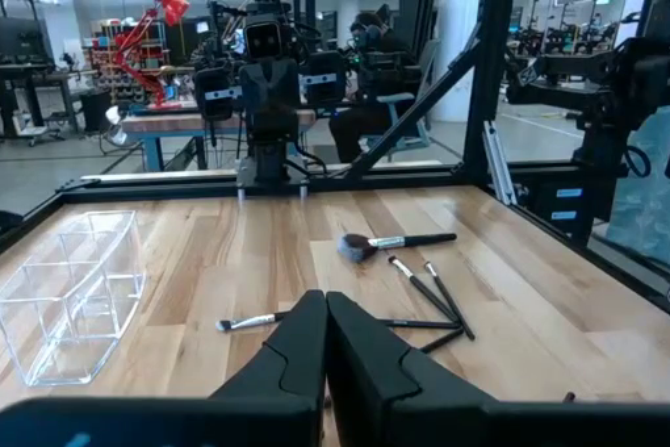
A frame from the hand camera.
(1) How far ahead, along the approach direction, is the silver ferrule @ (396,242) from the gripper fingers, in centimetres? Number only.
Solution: 40.3
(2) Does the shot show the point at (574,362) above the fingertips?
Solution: no
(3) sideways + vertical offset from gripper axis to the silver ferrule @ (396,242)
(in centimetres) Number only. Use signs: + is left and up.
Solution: -11.8, -12.9
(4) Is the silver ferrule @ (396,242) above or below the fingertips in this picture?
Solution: above
